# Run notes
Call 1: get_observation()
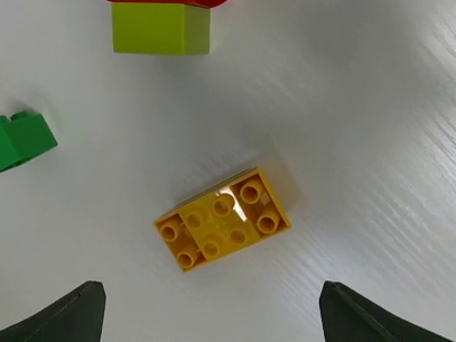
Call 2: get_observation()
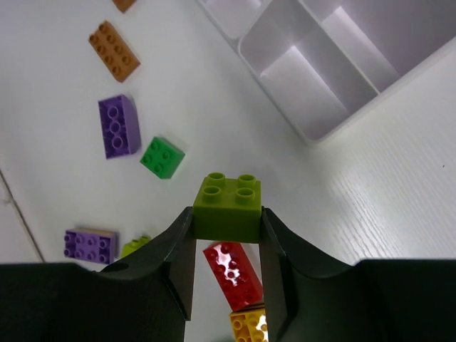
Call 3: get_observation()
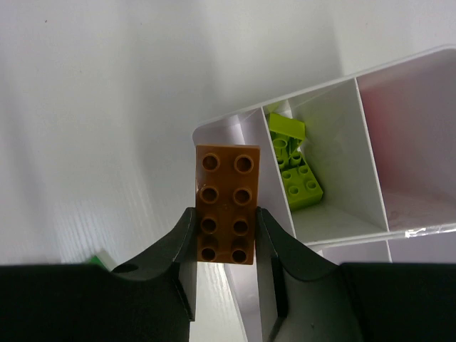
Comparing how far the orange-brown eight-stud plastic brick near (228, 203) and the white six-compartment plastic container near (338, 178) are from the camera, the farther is the white six-compartment plastic container.
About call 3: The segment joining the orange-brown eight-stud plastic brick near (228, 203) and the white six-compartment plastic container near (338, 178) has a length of 110 mm.
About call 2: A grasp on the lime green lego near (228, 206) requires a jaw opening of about 31 mm.
